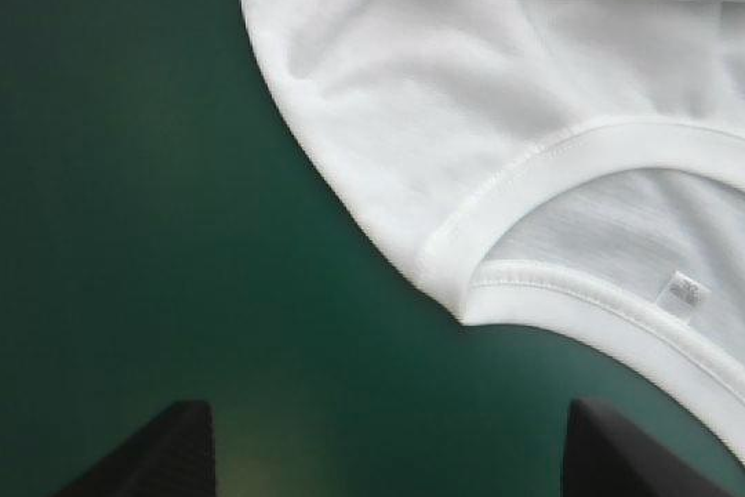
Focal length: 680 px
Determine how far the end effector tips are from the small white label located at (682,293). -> 7.3 inches
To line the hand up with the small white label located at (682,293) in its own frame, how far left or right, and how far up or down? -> right: 4.5 inches and down: 1.2 inches
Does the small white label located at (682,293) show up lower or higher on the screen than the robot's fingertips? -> higher
